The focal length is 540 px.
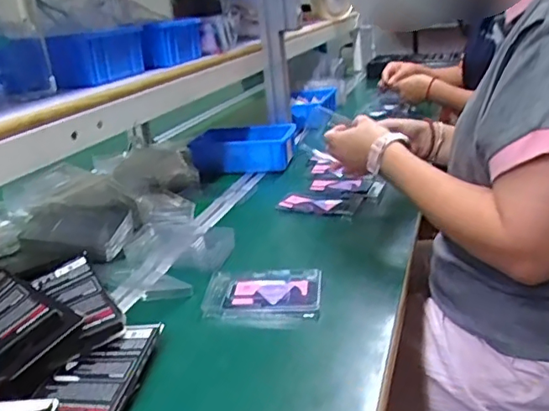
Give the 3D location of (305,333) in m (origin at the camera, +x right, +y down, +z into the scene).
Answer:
(0.031, 0.128, 0.546)

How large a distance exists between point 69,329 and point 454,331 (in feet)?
1.530

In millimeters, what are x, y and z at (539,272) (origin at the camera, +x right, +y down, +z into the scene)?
(271, 68, 556)

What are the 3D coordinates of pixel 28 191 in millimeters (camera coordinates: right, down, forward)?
(-380, -21, 843)

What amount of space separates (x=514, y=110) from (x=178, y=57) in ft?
1.641

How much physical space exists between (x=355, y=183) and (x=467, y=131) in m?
0.296

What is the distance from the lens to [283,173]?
100.7cm

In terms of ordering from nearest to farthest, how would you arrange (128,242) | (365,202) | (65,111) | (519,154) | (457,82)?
1. (519,154)
2. (65,111)
3. (128,242)
4. (365,202)
5. (457,82)

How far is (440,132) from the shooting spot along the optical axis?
86.1 cm

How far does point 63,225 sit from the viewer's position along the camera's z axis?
2.371 feet

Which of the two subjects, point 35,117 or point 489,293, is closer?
point 35,117

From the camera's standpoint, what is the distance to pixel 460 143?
64.0 cm

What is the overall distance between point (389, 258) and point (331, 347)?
0.193 meters

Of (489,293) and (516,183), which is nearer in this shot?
(516,183)

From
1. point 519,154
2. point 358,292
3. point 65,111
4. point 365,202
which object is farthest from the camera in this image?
point 365,202

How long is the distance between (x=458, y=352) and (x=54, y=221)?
0.554 m

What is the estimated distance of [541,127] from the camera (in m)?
0.505

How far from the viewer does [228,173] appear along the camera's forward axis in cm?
102.2

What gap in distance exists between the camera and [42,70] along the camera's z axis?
61.4 cm

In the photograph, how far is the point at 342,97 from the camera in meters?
1.447

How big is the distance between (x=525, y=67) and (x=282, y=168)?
542 millimetres

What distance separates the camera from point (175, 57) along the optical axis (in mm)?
817

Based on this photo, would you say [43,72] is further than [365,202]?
No
